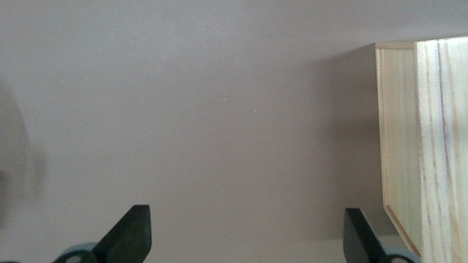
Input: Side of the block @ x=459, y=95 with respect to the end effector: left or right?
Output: Right
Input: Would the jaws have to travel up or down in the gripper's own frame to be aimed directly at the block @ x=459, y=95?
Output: Up
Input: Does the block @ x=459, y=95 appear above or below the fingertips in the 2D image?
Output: Above
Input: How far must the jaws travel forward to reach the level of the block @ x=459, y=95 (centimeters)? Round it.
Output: 28 centimeters
